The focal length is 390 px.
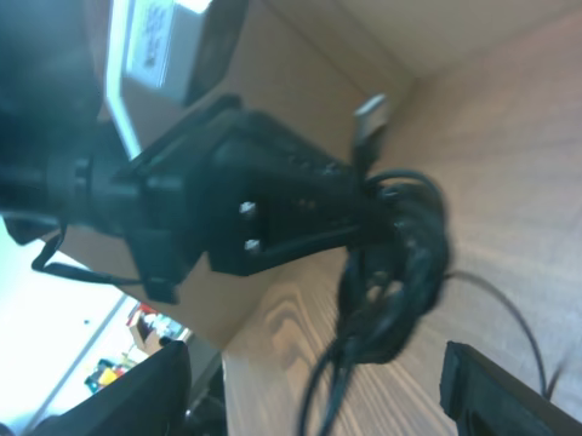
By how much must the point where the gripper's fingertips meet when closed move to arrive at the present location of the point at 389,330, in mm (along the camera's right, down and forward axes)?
(29, 7, 48)

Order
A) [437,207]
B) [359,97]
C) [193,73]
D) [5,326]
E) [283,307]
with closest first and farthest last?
[193,73] < [437,207] < [283,307] < [359,97] < [5,326]

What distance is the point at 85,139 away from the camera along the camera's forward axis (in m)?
0.18

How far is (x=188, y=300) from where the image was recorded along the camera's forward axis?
2.858 ft

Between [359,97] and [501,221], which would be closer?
[501,221]

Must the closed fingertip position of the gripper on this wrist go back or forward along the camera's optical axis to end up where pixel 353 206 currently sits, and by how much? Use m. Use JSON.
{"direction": "forward", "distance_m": 0.071}

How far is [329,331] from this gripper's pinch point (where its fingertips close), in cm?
47.4

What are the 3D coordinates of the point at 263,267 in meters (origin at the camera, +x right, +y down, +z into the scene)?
(-0.012, 0.023, 0.184)

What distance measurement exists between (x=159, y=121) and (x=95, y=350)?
7.571 ft

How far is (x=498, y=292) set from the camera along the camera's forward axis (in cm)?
33.3

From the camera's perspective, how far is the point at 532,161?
0.40 meters

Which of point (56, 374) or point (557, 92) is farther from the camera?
point (56, 374)

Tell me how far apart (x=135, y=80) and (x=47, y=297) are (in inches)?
91.36

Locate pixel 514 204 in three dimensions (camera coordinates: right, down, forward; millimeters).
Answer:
(229, -14, 384)

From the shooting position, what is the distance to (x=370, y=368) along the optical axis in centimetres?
42.2

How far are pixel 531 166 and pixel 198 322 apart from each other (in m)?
0.72

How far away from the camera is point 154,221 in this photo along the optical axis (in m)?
0.15

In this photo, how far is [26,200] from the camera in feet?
0.62

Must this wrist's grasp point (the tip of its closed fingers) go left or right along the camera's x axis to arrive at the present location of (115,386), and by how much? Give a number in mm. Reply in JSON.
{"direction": "left", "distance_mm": 38}

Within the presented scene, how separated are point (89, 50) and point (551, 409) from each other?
225mm

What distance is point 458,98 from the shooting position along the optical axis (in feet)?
2.13

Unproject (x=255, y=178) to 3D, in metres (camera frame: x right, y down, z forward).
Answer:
(-0.014, -0.016, 0.158)

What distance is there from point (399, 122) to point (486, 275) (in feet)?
1.78

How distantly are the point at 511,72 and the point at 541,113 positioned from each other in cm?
15.1

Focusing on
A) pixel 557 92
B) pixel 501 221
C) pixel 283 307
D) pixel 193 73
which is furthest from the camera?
pixel 283 307

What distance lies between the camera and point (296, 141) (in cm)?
17.7
